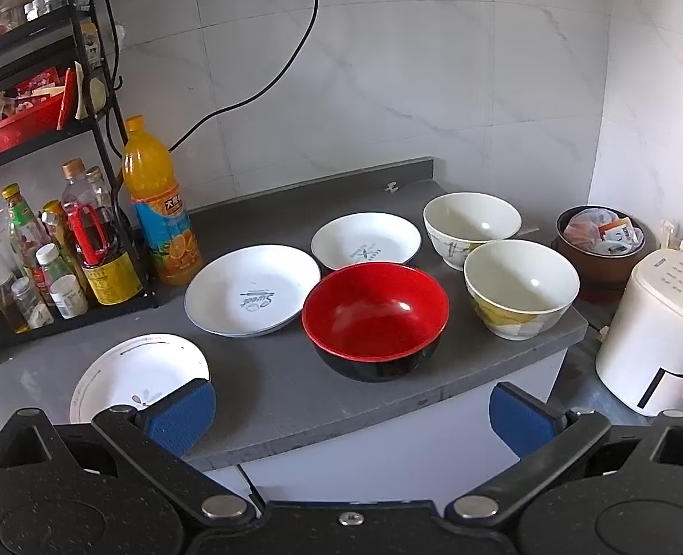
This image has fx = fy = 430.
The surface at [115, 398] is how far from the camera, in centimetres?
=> ~48.7cm.
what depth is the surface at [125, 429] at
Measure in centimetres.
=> ~7.7cm.
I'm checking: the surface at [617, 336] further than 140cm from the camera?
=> No.
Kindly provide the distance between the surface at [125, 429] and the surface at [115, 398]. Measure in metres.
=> ~0.498m.
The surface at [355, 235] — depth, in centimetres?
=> ~72.7cm.
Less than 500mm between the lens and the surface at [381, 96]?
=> No.
